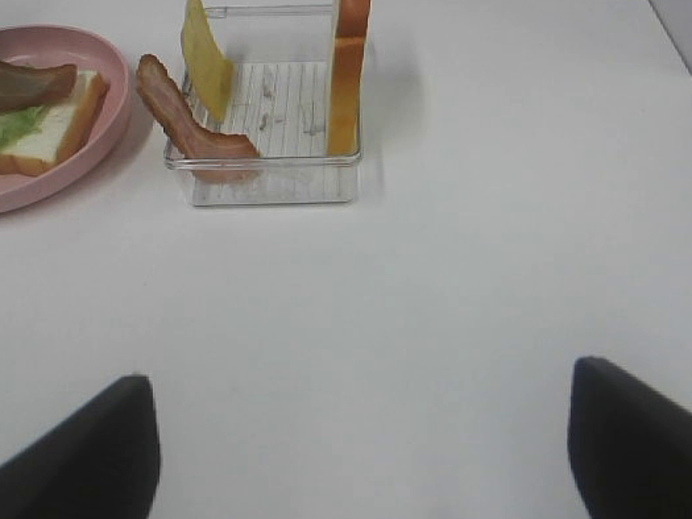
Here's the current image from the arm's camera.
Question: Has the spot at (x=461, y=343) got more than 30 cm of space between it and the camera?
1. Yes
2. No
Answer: 1

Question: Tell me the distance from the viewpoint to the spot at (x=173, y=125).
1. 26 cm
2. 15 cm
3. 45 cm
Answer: 3

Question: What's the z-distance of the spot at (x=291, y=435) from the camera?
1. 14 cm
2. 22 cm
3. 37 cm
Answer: 3

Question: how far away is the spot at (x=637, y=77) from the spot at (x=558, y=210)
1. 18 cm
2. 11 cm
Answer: 1

